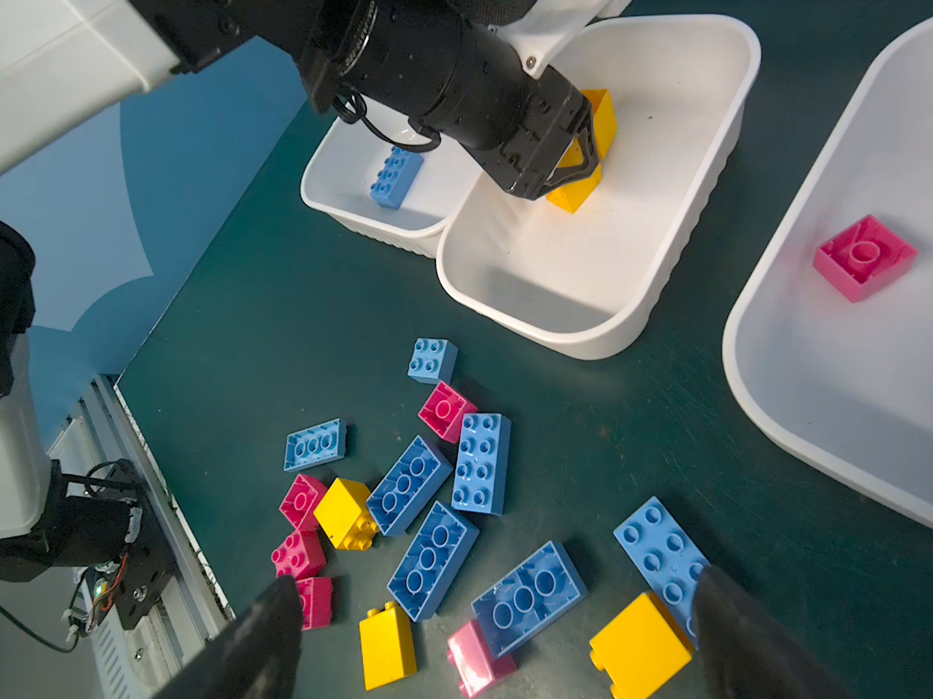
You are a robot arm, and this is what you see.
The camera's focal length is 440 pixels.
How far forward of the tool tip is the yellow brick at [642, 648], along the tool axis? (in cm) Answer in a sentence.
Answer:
Moving straight along its axis, the tool tip reaches the level of the yellow brick at [642, 648] after 6.8 cm.
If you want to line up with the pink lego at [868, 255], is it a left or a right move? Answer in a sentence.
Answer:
With respect to the fingers, the pink lego at [868, 255] is located on the right.
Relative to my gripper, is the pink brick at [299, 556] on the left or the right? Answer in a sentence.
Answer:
The lateral correction needed for the pink brick at [299, 556] is to the left.
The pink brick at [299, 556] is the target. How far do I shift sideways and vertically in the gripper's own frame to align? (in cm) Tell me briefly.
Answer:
It's 14.5 cm to the left and 20.5 cm down.
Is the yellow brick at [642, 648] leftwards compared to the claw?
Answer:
No.
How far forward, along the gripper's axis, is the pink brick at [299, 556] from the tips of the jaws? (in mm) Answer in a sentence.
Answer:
For the fingertips to be even with the pink brick at [299, 556], the arm must advance 176 mm.
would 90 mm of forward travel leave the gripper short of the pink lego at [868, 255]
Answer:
Yes.
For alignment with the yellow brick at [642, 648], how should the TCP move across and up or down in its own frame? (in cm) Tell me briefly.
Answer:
Shift 7.8 cm to the right and 13.5 cm down.
